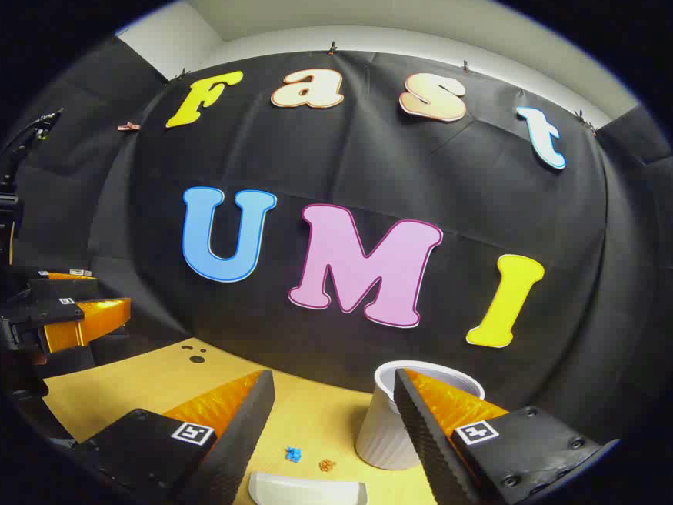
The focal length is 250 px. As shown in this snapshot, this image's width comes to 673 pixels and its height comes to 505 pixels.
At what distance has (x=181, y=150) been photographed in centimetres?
69.9

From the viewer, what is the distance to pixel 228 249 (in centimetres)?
68.3

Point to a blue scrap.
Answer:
(293,453)

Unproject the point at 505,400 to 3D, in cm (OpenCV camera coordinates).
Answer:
(59.2, 56.6, 54.6)

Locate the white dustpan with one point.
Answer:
(308,497)

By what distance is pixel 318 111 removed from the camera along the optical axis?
0.610 meters

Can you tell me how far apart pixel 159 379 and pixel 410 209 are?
2.812 ft

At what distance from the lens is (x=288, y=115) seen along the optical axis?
62.6 cm

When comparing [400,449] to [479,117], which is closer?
[400,449]

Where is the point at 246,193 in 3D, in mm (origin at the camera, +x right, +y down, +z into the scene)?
(-251, -190, 641)

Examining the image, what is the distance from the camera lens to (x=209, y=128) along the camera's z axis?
672 millimetres

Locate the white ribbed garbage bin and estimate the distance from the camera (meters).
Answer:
[383, 437], 0.298 meters

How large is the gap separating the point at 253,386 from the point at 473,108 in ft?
2.787

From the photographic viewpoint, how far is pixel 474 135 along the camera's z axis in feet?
1.778

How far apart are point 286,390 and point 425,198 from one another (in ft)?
2.356

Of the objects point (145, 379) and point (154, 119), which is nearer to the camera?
point (145, 379)

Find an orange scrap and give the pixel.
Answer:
(326,465)

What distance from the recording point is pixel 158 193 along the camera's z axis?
0.724 metres

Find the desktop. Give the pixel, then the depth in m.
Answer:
(148, 383), 0.421 m

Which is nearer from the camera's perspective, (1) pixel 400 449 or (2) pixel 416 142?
(1) pixel 400 449

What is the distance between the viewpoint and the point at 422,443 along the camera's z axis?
7.1 cm

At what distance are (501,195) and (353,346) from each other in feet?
2.055
